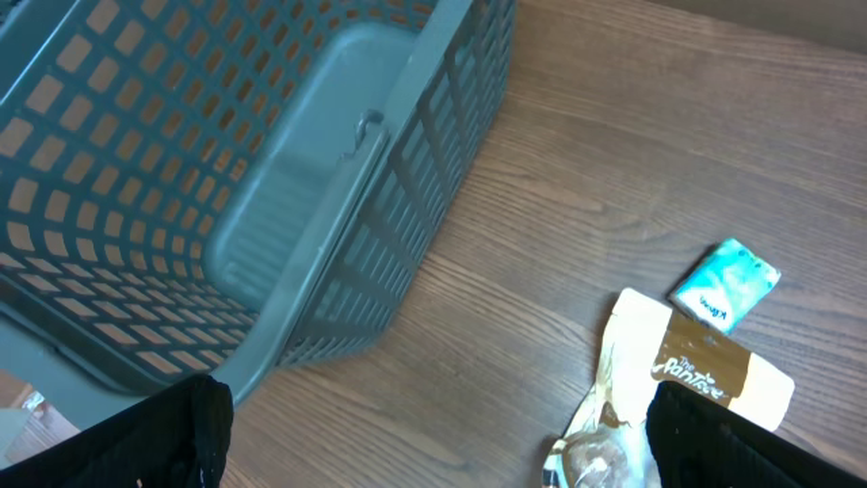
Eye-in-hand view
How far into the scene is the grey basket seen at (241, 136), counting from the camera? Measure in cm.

approx. 47.2 cm

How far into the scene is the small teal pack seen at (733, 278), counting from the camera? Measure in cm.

approx. 37.7 cm

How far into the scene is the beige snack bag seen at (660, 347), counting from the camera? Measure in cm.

approx. 35.9 cm

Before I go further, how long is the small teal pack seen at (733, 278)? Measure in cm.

approx. 7.6 cm

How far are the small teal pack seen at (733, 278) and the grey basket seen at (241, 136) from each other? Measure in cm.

approx. 49.8 cm

